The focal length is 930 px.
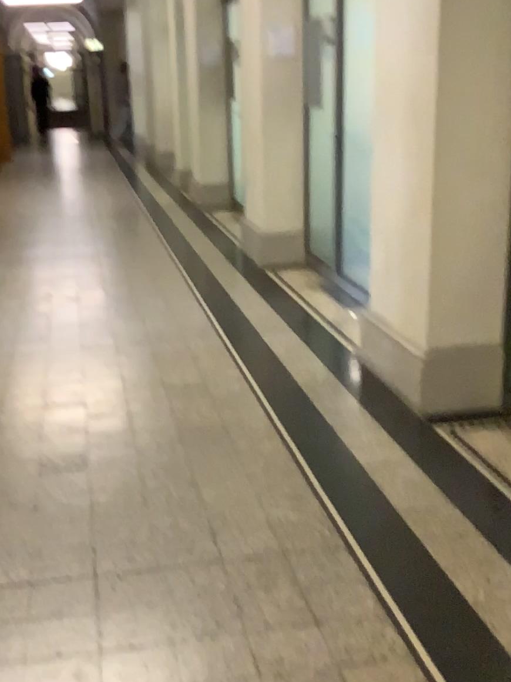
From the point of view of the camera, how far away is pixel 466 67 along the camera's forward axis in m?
3.77

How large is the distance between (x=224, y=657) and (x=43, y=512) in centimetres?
111

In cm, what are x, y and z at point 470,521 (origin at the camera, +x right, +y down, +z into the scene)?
(72, 60, 312)

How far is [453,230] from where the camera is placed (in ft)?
12.9

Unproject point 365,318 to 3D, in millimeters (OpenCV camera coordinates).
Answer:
(575, -116, 4968)

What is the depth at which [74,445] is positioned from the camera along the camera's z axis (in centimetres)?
385

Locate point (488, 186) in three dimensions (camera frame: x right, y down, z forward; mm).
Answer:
(952, -631, 3931)

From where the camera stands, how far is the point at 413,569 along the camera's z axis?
2835 millimetres

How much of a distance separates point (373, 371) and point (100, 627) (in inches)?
96.5

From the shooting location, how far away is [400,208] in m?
4.21

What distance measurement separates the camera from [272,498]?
3346 mm

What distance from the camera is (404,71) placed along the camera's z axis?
13.2 feet

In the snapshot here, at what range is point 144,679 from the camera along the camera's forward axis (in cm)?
232

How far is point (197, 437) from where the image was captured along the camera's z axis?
155 inches

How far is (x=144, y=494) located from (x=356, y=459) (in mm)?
858
